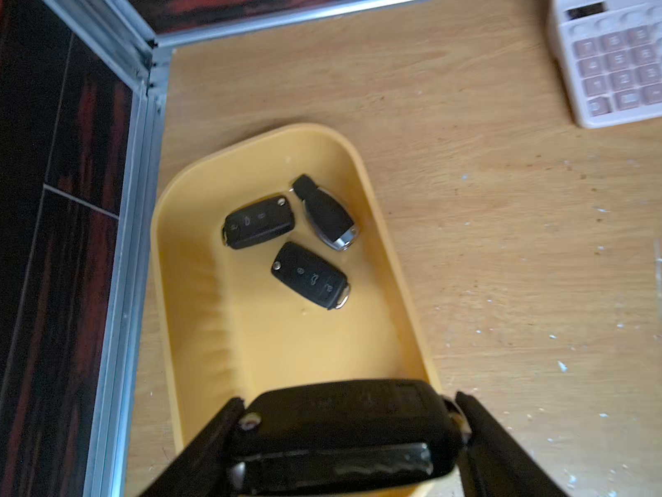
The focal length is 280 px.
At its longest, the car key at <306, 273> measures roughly 7.0 centimeters.
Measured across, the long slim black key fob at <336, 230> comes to 3.0 centimeters.
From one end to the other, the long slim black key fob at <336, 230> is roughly 7.7 centimeters.
